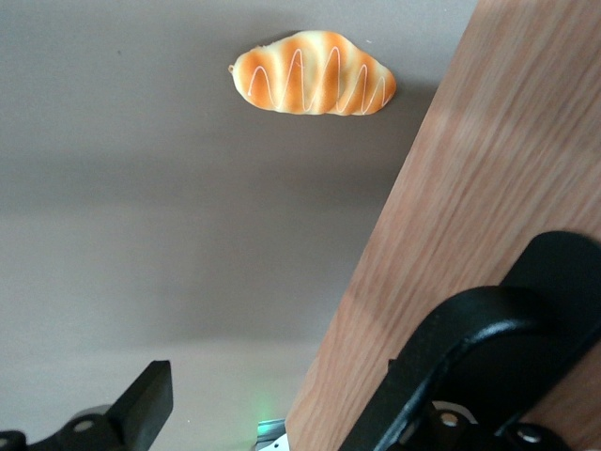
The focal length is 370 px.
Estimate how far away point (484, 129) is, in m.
0.12
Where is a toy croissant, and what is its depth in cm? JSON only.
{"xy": [312, 72], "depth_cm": 27.2}
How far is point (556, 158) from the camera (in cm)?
9.9
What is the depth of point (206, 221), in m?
0.36
